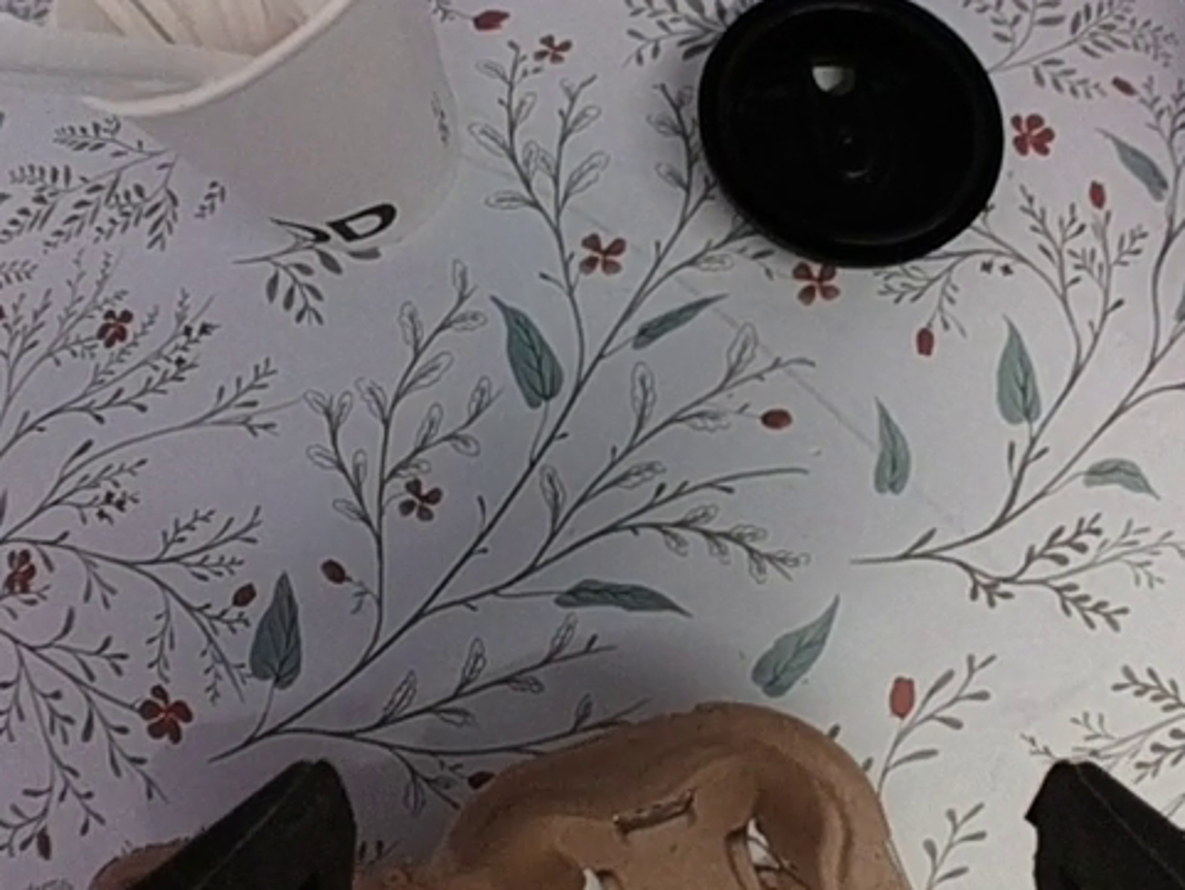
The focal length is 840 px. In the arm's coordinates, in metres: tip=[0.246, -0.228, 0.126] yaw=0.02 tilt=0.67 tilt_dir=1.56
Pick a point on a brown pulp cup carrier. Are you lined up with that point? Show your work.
Brown pulp cup carrier: at (656, 849)
Where the gripper would land, going straight down: (685, 718)
Offset right in the picture ≈ -0.007 m
Offset up in the picture ≈ -0.044 m
Picture right, in the arm's axes = (cos(yaw), sin(yaw)) = (cos(0.02), sin(0.02)) = (1.000, 0.020)
Picture up, in the arm's axes = (-sin(yaw), cos(yaw)) = (-0.020, 1.000)
Move = offset right × picture right + offset up × picture up = -0.007 × (1.000, 0.020) + (-0.044) × (-0.020, 1.000) = (-0.006, -0.044) m
Target = tip + move = (0.246, -0.228) + (-0.006, -0.044) = (0.240, -0.272) m
Length of the move = √((-0.006)² + (-0.044)²) = 0.044 m
Lined up (within 0.02 m)? 0.044 ≥ 0.02, so no
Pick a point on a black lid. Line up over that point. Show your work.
Black lid: at (848, 112)
Where the gripper would land, going straight down: (685, 718)
Offset right in the picture ≈ 0.050 m
Offset up in the picture ≈ 0.167 m
Picture right, in the arm's axes = (cos(yaw), sin(yaw)) = (cos(0.02), sin(0.02)) = (1.000, 0.020)
Picture up, in the arm's axes = (-sin(yaw), cos(yaw)) = (-0.020, 1.000)
Move = offset right × picture right + offset up × picture up = 0.050 × (1.000, 0.020) + 0.167 × (-0.020, 1.000) = (0.047, 0.168) m
Target = tip + move = (0.246, -0.228) + (0.047, 0.168) = (0.293, -0.060) m
Length of the move = √(0.047² + 0.168²) = 0.174 m
Lined up before moving (within 0.02 m)? 0.174 ≥ 0.02, so no
